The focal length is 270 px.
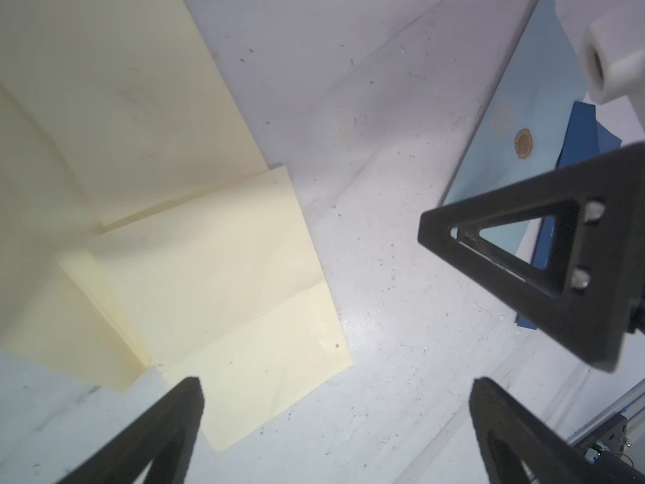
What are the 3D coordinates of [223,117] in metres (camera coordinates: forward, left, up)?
(0.157, 0.055, 0.065)

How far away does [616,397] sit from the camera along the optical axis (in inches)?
15.43

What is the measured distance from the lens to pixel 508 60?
222 mm

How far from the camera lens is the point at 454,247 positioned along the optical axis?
0.391 ft

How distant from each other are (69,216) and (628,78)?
0.27 metres

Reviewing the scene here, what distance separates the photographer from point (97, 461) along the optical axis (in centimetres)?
6.6

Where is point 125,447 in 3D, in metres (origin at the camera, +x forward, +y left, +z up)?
(0.069, 0.047, -0.046)

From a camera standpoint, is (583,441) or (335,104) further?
(583,441)

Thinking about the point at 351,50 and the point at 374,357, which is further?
the point at 374,357

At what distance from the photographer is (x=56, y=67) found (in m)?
0.13

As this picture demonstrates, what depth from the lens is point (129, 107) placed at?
0.465 feet

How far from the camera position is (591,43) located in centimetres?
12.1

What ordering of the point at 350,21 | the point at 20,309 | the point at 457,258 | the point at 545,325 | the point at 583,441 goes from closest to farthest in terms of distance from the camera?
the point at 545,325, the point at 457,258, the point at 20,309, the point at 350,21, the point at 583,441

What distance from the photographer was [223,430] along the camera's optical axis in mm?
184

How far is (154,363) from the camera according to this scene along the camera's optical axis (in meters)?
0.16

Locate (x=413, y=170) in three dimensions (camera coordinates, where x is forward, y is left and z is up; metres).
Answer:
(0.205, -0.070, 0.051)

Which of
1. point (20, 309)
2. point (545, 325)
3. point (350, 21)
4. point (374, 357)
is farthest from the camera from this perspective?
point (374, 357)

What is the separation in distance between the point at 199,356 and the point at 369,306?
11.8 cm

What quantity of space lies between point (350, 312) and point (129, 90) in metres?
0.18

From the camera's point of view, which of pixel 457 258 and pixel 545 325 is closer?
pixel 545 325

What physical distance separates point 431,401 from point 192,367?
20.6 cm

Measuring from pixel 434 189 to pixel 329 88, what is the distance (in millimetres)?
108

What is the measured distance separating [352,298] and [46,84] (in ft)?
0.64
